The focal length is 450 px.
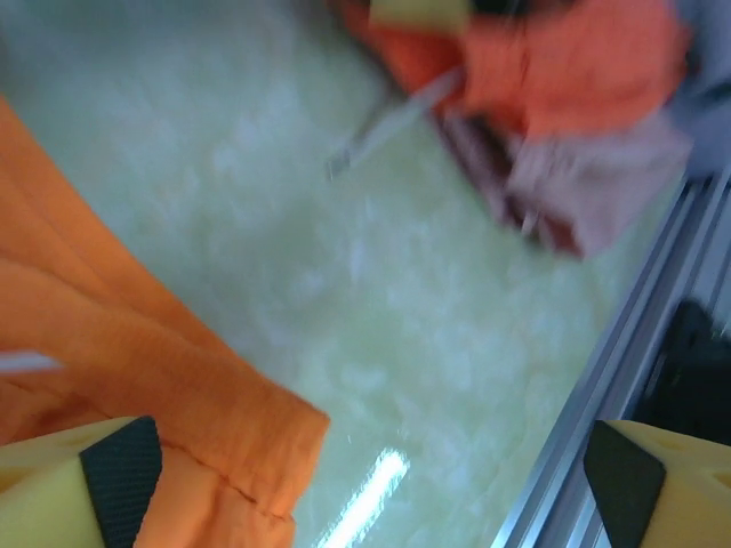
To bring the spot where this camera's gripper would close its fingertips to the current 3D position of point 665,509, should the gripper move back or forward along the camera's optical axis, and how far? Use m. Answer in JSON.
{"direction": "back", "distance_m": 0.025}

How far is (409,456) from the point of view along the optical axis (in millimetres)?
228

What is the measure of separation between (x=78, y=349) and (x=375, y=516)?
0.148 meters

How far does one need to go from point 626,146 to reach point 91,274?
348 millimetres

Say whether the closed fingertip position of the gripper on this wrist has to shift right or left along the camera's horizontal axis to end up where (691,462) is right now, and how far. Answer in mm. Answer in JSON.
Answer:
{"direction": "right", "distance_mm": 50}

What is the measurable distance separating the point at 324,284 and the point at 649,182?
0.269 meters

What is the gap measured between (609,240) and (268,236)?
0.758ft

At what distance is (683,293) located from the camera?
0.382m

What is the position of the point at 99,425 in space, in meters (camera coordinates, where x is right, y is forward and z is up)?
(-0.051, 0.085, -0.029)

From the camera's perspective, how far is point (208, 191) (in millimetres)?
225

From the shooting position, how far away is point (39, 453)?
73 millimetres

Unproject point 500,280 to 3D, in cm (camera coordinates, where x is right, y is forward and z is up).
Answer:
(8.8, 29.3, -0.4)

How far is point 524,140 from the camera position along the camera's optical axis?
26.7 centimetres

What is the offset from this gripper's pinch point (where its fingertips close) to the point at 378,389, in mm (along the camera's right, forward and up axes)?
(6, 136, -30)

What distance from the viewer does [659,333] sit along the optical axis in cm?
34.7

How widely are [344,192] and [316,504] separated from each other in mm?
163

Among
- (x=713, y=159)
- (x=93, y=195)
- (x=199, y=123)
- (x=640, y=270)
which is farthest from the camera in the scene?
(x=713, y=159)

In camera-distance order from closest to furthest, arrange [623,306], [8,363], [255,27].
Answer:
1. [8,363]
2. [255,27]
3. [623,306]

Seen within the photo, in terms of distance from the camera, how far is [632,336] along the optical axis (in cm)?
33.6

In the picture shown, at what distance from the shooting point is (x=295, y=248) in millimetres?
236

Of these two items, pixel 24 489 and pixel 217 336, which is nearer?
pixel 24 489

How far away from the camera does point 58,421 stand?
15.5 cm

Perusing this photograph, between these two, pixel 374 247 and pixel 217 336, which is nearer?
pixel 217 336

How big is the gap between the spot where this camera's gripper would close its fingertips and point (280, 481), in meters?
0.083

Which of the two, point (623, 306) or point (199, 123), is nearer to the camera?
point (199, 123)

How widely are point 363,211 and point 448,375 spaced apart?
0.345ft

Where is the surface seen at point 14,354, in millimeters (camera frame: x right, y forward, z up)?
(-120, 152, -28)
